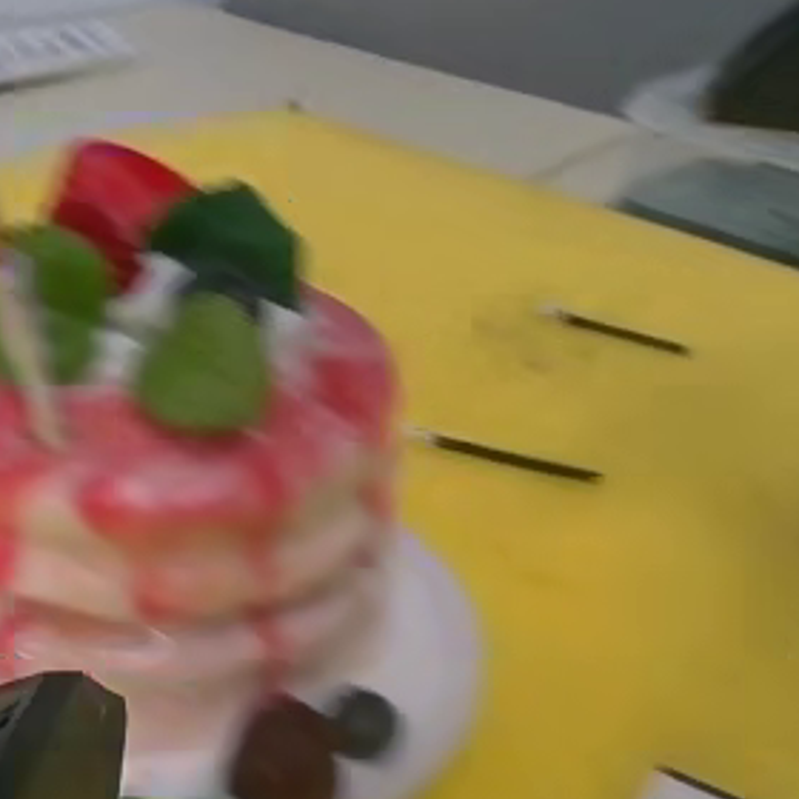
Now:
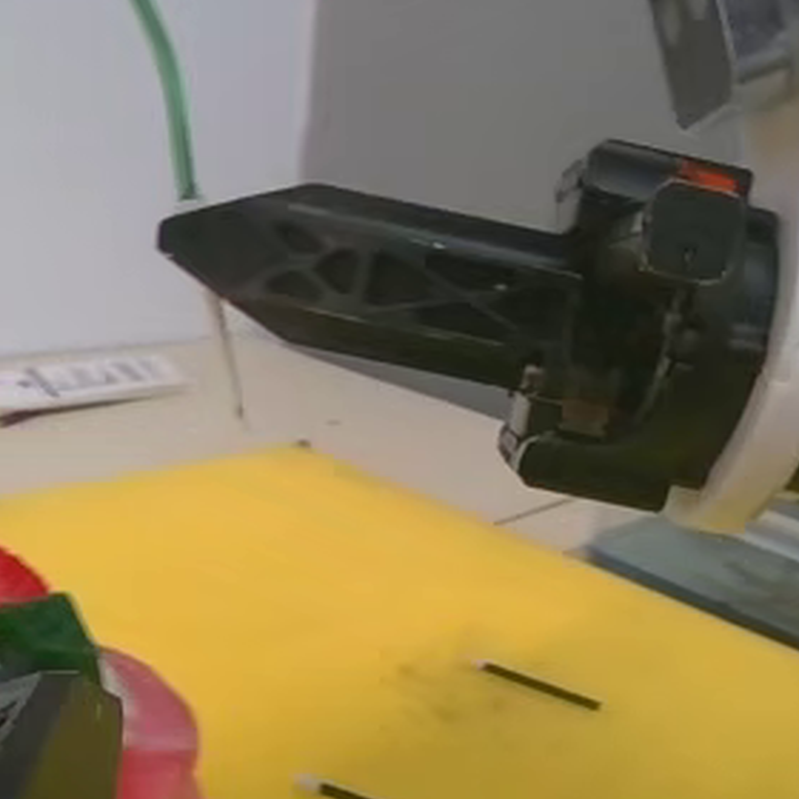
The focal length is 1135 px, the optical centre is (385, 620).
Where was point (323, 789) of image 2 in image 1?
[441, 441]
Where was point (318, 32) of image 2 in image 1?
out of view
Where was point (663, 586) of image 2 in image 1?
[709, 235]
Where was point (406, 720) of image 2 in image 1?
[500, 373]
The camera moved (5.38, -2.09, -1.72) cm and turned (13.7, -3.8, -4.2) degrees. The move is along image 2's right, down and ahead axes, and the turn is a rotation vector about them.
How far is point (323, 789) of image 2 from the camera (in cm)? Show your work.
In image 1: (441, 441)
Lens distortion: small
With the camera's turn undone = (441, 441) rotated by (-13.7, 3.8, 4.2) degrees = (519, 721)
Parallax in x = 519 - 323 = 196 px
Pixels from centre = 519 - 385 = 134 px
Depth = (focal length · move right - pixels from centre · move ahead) / parallax = (1135 · 5.38 - 134 · (-1.72)) / 196 = (6106.3 - (-230.48)) / 196 = 6336.78 / 196 = 32.3 cm
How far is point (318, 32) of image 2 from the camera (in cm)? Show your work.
In image 1: out of view, so can't triangulate
Depth by eye ≈ 87.4 cm
